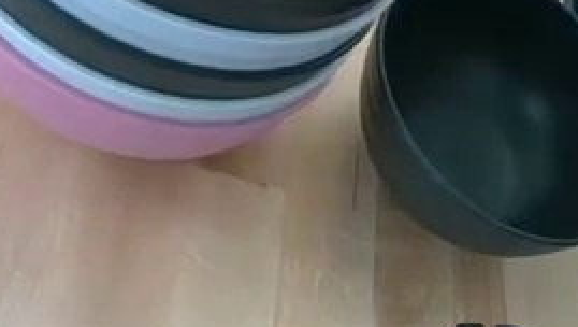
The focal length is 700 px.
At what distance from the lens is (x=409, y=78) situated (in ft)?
1.155

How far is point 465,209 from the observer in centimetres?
27.4

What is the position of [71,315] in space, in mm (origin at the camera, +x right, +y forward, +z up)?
(-79, 277, -58)

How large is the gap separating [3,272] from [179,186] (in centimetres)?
7.6

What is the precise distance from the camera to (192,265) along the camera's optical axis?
301 mm

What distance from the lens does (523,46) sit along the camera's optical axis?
36.6 centimetres

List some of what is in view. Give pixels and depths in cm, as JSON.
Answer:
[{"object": "pink bowl", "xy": [59, 106], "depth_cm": 24.2}]

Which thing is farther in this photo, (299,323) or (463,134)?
(463,134)

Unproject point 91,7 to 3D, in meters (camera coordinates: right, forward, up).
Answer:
(-0.051, 0.203, 0.041)

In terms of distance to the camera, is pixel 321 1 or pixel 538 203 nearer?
pixel 321 1

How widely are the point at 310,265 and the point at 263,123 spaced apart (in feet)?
0.283

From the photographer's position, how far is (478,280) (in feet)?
1.134

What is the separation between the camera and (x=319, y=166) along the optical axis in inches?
13.61

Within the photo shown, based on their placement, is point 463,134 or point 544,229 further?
point 463,134

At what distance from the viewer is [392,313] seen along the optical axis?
321 mm

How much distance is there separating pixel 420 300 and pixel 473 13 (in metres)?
0.150

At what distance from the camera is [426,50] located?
0.355 metres

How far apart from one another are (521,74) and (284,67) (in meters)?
0.193
